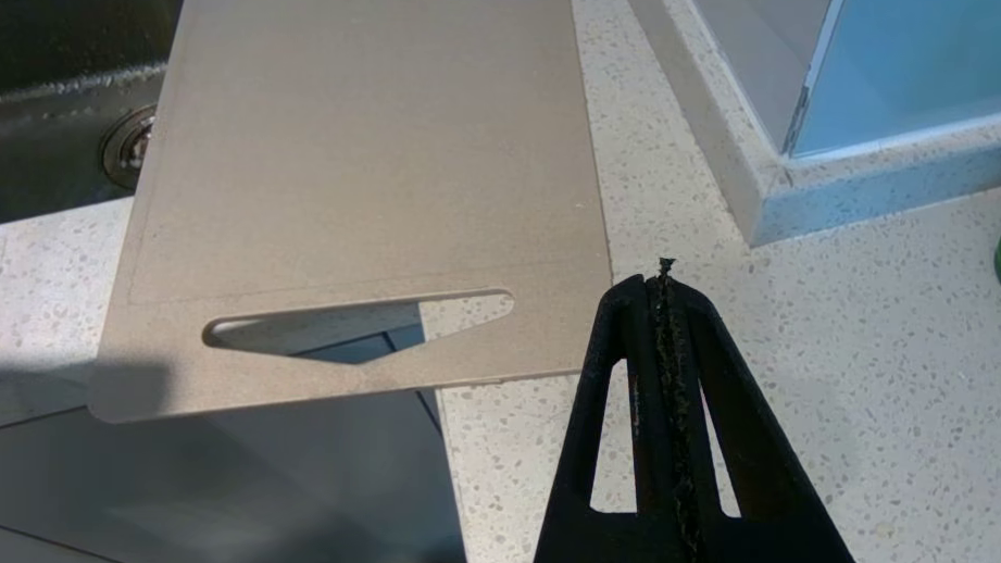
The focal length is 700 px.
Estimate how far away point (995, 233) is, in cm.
38.0
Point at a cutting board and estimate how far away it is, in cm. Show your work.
Position in the image: (370, 172)
Edge pixels: (140, 180), (588, 132)
Size in pixels = sqrt((588 - 140)^2 + (180 - 132)^2) = 451 px
Real size: about 26.0 cm
Depth = focal length * real size / size in pixels = 700 * 26.0 / 451 = 40.4 cm
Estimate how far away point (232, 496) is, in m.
0.578
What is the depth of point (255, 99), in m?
0.425
